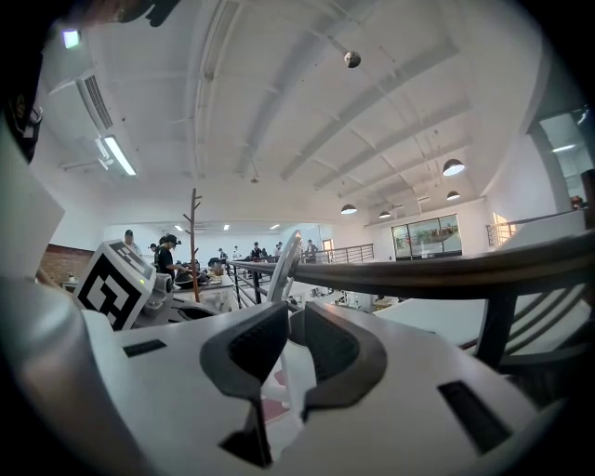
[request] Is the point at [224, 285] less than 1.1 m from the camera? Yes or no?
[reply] no
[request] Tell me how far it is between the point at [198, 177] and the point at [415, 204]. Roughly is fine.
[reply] 7.4 m
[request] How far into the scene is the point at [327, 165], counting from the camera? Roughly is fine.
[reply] 4.1 m
